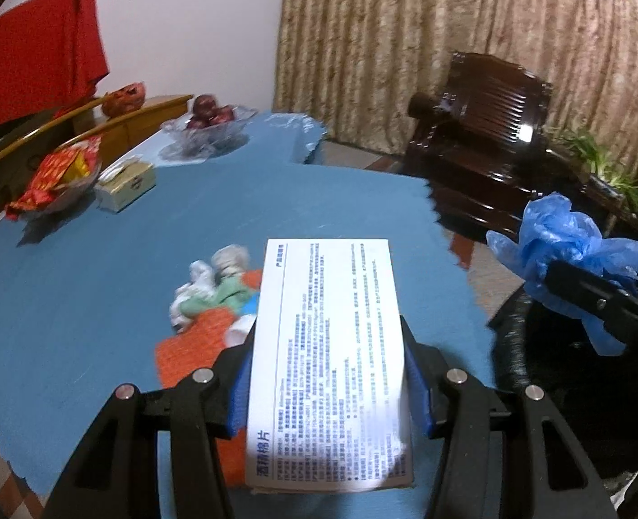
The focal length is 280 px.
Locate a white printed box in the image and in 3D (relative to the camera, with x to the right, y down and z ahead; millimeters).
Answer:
[329, 357], at (3, 33, 91)

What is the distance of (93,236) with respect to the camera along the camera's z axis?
14.83 inches

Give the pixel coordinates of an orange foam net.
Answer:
(193,353)

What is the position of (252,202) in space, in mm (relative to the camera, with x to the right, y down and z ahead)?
(-113, -97, 457)

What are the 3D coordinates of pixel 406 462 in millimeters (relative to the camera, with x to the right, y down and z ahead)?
(27, 65, 68)

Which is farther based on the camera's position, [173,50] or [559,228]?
[173,50]

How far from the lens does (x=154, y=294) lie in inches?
11.77

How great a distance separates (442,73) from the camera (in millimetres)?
1486

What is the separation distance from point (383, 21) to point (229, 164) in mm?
1955

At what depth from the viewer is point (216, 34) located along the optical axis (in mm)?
1434

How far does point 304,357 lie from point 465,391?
54mm

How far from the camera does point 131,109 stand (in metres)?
0.996

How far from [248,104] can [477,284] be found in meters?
2.219

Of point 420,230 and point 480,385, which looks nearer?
point 480,385

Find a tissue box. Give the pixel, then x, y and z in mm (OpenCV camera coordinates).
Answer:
(126,185), at (-374, -139, 428)

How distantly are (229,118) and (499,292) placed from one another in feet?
3.874

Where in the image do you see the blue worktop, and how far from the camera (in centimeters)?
(103, 249), 35.4 centimeters

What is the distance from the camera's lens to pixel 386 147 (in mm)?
2102

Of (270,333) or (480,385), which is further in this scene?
(270,333)

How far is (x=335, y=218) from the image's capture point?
43.0 centimetres

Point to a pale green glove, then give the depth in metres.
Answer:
(220, 296), 0.276 metres

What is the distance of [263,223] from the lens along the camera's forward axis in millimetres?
413
